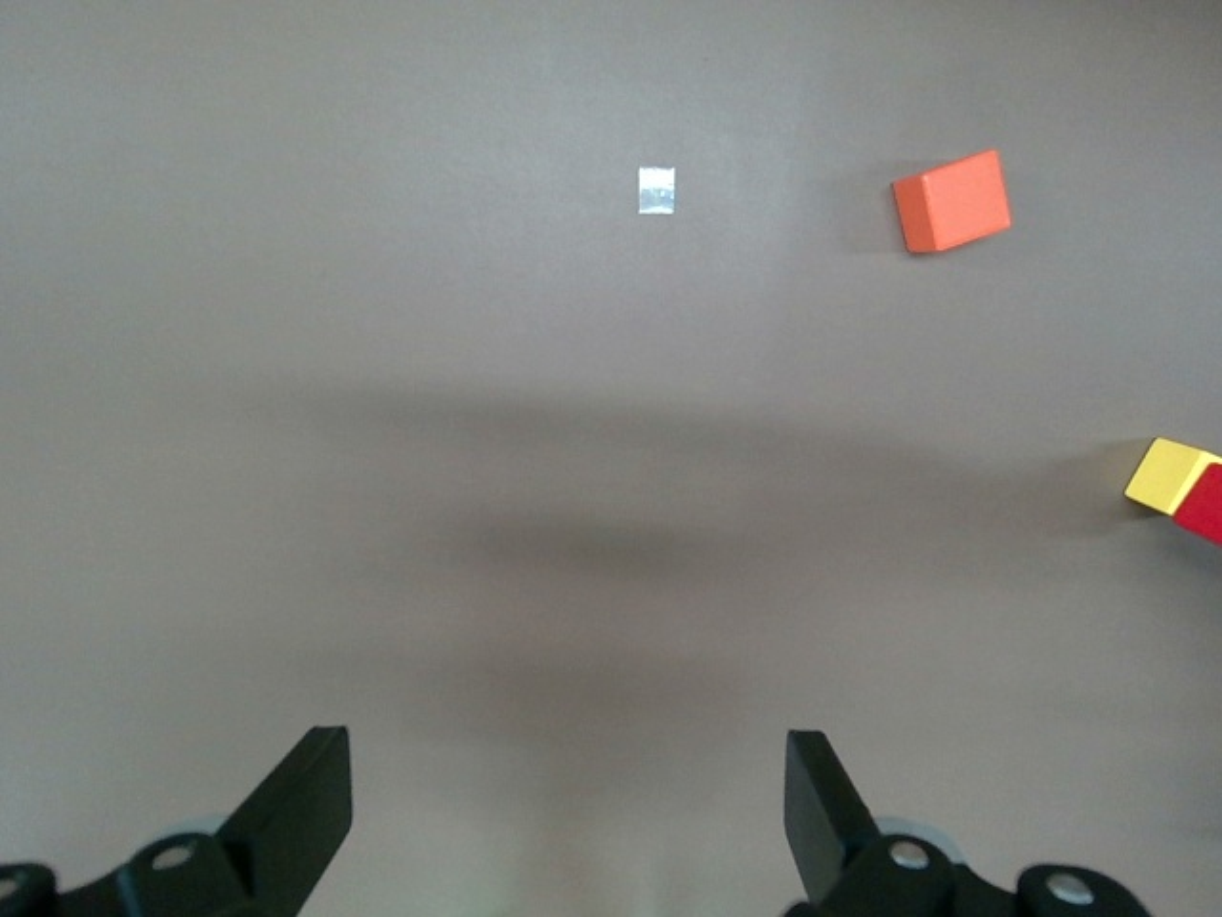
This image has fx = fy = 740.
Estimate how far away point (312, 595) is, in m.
0.573
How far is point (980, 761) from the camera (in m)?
0.628
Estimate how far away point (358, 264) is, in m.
0.509
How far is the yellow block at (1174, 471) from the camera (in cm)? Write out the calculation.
True size: about 4.9 cm
Opposite edges: (1154, 509), (1189, 447)
Size in pixels = sqrt((1189 - 1154)^2 + (509 - 447)^2) = 71 px
Depth = focal length * true size / size in pixels = 740 * 4.9 / 71 = 51.1 cm
